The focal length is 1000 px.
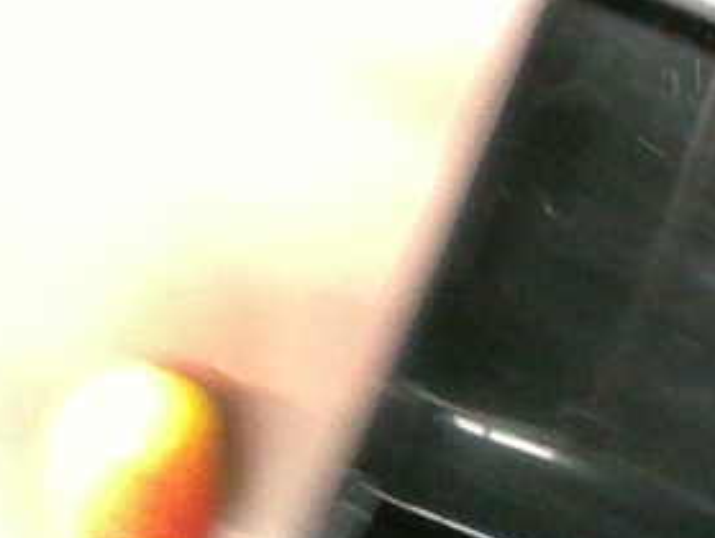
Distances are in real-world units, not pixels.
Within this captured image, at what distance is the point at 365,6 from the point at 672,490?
215mm

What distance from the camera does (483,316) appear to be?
0.369m

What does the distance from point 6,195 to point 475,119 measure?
0.181 m

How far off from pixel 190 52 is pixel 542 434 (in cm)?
19.1

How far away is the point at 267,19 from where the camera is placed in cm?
34.9

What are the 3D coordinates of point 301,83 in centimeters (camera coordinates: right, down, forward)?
(-1.9, -6.6, 35.5)

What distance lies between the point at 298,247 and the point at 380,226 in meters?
0.032

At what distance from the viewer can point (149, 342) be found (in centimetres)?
40.6

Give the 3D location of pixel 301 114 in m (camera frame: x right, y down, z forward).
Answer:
(-0.019, -0.055, 0.359)

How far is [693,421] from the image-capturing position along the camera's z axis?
0.363 metres

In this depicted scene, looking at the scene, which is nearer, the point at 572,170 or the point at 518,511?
the point at 572,170

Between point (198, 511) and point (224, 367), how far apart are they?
2.15 inches

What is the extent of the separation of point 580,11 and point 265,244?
0.144 metres

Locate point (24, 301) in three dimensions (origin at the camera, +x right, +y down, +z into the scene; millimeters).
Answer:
(-127, 11, 412)

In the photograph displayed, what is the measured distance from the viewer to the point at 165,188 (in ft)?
1.251

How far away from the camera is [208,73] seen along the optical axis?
36.1 cm

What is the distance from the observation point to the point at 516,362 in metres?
0.372

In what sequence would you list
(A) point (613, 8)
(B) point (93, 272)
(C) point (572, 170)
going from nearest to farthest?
(A) point (613, 8), (C) point (572, 170), (B) point (93, 272)

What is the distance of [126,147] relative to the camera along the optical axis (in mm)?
379

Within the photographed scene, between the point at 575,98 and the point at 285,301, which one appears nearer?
the point at 575,98

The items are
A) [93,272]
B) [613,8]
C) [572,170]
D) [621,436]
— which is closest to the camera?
[613,8]

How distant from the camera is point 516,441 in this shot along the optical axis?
38.4 centimetres

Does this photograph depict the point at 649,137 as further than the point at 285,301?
No
